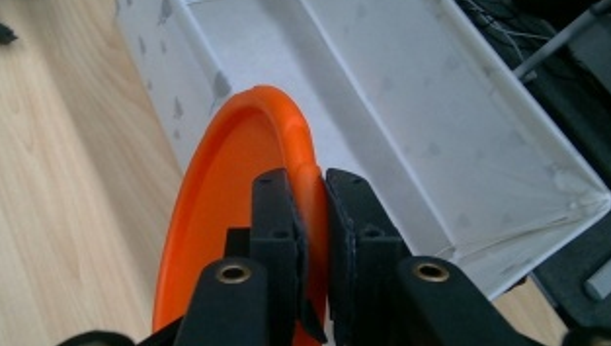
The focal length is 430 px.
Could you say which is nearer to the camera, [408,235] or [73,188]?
[73,188]

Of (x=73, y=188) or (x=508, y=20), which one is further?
(x=508, y=20)

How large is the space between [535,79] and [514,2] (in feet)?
1.27

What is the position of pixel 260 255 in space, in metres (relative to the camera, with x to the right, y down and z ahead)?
(-0.008, 0.015, 0.078)

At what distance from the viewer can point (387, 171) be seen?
54.9 cm

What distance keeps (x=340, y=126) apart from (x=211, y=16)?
0.23 metres

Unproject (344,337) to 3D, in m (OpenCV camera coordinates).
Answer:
(0.007, 0.032, 0.083)

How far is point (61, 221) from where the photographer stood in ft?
1.30

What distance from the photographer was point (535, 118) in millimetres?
405

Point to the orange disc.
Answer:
(213,206)

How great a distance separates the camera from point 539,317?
1.728 feet

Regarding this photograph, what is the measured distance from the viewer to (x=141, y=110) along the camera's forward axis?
0.47m

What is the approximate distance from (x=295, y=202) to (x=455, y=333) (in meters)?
0.05

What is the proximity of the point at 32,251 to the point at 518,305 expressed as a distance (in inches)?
21.10

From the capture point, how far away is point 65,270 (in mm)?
380

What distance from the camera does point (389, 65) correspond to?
0.54 metres

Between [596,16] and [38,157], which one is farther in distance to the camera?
[596,16]

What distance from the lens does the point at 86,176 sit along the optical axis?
42.2cm
